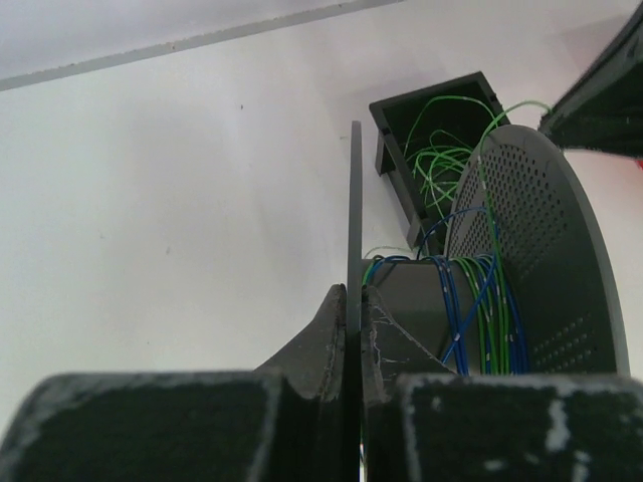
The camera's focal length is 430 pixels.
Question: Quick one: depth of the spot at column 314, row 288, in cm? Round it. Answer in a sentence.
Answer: The spot at column 314, row 288 lies at roughly 43 centimeters from the camera.

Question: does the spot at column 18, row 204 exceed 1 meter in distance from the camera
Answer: No.

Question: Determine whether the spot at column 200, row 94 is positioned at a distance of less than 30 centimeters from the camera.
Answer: No.

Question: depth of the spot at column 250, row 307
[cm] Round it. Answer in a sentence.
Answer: Seen from the camera, the spot at column 250, row 307 lies at a depth of 43 centimeters.

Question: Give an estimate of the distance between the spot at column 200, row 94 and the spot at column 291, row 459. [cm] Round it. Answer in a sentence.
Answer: The segment joining the spot at column 200, row 94 and the spot at column 291, row 459 has a length of 54 centimeters.

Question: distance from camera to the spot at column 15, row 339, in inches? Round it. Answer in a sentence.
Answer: The camera sees the spot at column 15, row 339 at a depth of 17 inches.

